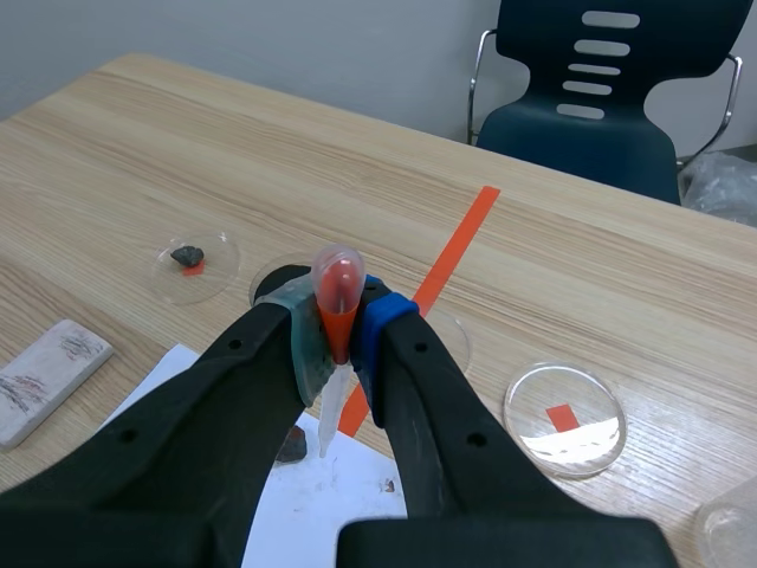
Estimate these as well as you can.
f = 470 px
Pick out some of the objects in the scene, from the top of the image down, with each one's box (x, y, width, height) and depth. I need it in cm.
dark blue chair: [467, 0, 285, 204], 99.1 cm
clear plastic bag: [680, 153, 77, 74], 138.6 cm
orange tape strip: [338, 186, 162, 251], 37.1 cm
clear petri dish: [150, 232, 90, 72], 45.9 cm
dark rock: [170, 245, 35, 22], 45.8 cm
clear petri dish: [248, 252, 67, 53], 47.1 cm
orange tape strip: [182, 259, 24, 18], 46.8 cm
clear petri dish: [426, 308, 46, 67], 41.4 cm
whiteboard eraser: [0, 320, 112, 131], 38.1 cm
white paper sheet: [104, 346, 302, 222], 32.8 cm
clear petri dish: [503, 362, 124, 116], 36.0 cm
orange tape strip: [546, 404, 34, 29], 36.1 cm
dark rock: [276, 426, 32, 38], 34.4 cm

